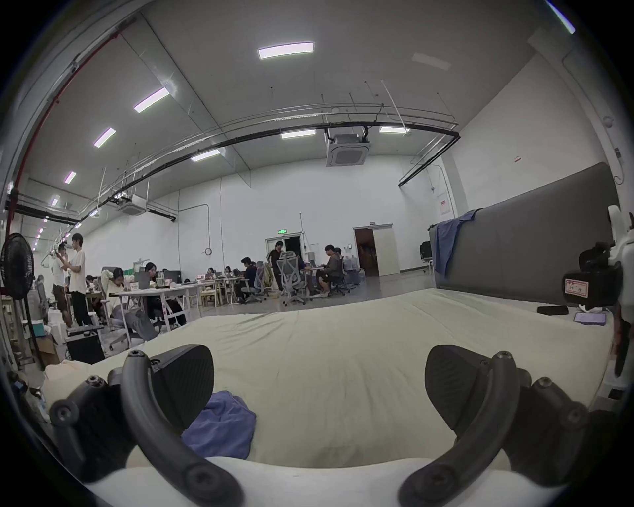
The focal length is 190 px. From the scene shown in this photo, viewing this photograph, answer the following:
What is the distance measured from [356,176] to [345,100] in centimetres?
359.5

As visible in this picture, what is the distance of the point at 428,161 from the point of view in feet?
16.768

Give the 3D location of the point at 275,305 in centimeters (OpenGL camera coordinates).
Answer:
(-96.8, -120.3, -423.0)

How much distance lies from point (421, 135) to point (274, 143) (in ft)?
18.533

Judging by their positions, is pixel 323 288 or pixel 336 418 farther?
pixel 323 288

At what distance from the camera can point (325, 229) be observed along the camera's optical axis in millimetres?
7309

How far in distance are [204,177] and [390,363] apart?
913.0cm

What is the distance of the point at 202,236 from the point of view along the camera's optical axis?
7.236 meters

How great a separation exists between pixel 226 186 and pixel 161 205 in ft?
12.692

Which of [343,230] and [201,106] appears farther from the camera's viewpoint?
[343,230]

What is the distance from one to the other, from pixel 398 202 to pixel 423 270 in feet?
10.020

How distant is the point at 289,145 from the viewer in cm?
617.2

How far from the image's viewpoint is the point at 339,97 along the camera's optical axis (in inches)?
155.43

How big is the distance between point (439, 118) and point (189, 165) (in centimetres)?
914.5

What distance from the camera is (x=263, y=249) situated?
7.257m

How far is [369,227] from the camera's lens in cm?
730.0

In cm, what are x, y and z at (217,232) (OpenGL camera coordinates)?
(-422.7, 93.1, -725.7)

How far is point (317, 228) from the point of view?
23.984 ft

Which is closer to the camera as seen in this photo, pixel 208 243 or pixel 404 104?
pixel 404 104

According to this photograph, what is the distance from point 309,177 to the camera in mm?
7400

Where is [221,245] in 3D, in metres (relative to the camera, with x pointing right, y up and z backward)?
(-3.999, 0.364, -7.233)

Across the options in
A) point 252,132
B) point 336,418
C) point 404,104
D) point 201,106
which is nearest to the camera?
point 336,418

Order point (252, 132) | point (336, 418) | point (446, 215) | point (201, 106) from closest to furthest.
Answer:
1. point (336, 418)
2. point (201, 106)
3. point (252, 132)
4. point (446, 215)
